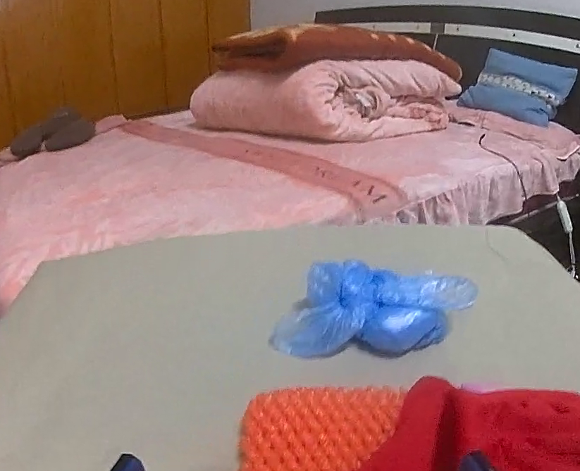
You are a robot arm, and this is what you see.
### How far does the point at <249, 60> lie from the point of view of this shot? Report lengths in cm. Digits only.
117.7

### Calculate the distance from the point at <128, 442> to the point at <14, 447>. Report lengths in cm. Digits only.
8.0

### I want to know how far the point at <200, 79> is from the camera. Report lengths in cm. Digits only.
323.0

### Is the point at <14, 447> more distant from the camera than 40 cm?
no

